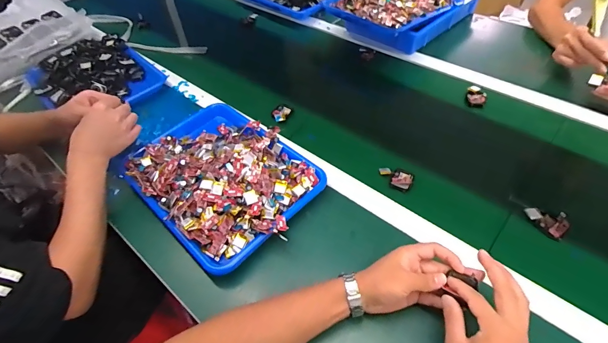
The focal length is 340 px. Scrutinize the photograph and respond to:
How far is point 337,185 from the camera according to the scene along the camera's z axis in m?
0.647

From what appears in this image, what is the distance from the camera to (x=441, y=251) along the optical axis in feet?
1.375

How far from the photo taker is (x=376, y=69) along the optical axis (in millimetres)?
1110

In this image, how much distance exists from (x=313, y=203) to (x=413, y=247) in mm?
185

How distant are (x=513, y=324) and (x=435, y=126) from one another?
0.853 metres

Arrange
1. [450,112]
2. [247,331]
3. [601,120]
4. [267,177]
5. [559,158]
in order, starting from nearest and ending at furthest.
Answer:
[247,331]
[267,177]
[601,120]
[559,158]
[450,112]

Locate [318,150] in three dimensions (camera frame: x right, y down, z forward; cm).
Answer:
(2.8, -3.9, 64.3)

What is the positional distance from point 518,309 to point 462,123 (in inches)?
31.85

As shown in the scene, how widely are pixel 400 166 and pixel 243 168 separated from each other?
280 millimetres

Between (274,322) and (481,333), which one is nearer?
(481,333)

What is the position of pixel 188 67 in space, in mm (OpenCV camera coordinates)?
(-298, -268, 873)

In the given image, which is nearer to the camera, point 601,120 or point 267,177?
point 267,177

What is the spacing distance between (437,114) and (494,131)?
17.9cm

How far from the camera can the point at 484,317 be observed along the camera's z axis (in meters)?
0.358

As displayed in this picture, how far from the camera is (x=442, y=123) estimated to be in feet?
3.615

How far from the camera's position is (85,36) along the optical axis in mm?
950

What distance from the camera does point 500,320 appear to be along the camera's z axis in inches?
13.86

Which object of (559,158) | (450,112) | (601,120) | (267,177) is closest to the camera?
(267,177)

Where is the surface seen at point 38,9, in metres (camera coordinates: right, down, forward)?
(-0.870, -0.528, 1.106)

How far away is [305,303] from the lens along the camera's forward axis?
43.3 cm

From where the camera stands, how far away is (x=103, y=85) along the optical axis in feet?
2.562

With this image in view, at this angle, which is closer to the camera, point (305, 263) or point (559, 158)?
point (305, 263)

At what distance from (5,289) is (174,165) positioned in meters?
0.276
